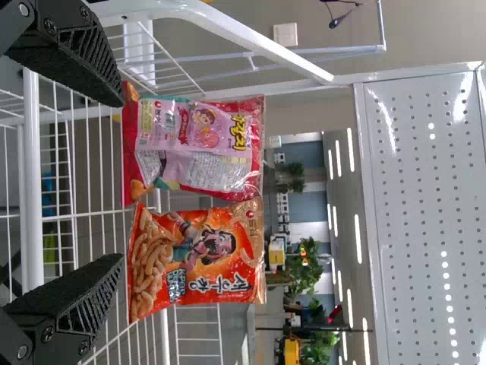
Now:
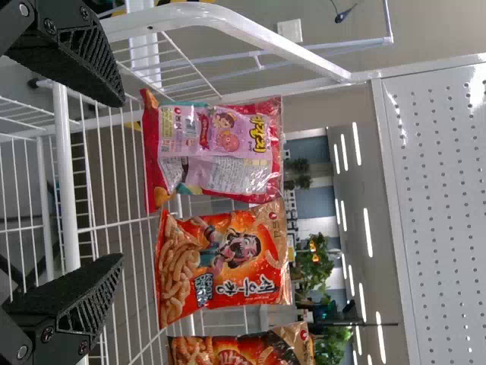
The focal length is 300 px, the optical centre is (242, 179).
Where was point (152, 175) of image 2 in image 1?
[128, 167]
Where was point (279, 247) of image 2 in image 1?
[254, 246]
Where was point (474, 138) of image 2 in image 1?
[451, 145]
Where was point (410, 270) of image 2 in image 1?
[383, 273]
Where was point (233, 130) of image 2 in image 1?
[213, 126]
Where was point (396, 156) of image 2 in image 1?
[374, 160]
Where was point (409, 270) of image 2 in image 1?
[382, 273]
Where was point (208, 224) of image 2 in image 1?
[184, 220]
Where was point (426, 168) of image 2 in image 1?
[403, 173]
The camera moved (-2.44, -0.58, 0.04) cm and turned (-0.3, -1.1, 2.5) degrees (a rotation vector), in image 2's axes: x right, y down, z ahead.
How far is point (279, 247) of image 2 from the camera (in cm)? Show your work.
Match in image 1: (254, 246)
Lens distortion: small
With the camera's turn undone = (254, 246) rotated by (0.3, 1.1, -2.5) degrees = (263, 244)
Disparity in x = 263 - 279 = -16 px
Pixels from centre = 263 - 242 = 21 px
Depth = (focal length · move right - pixels from centre · move ahead) / disparity = (300 · (-2.44) - 21 · 0.04) / (-16) = (-732 - 0.84) / (-16) = -732.84 / (-16) = 45.8 cm
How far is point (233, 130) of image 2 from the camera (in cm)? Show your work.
Match in image 1: (213, 126)
Lens distortion: small
With the camera's turn undone = (213, 126) rotated by (0.3, 1.1, -2.5) degrees = (216, 126)
Disparity in x = 216 - 233 = -17 px
Pixels from centre = 216 - 242 = -26 px
Depth = (focal length · move right - pixels from centre · move ahead) / disparity = (300 · (-2.44) - (-26) · 0.04) / (-17) = (-732 - (-1.04)) / (-17) = -730.96 / (-17) = 43.0 cm
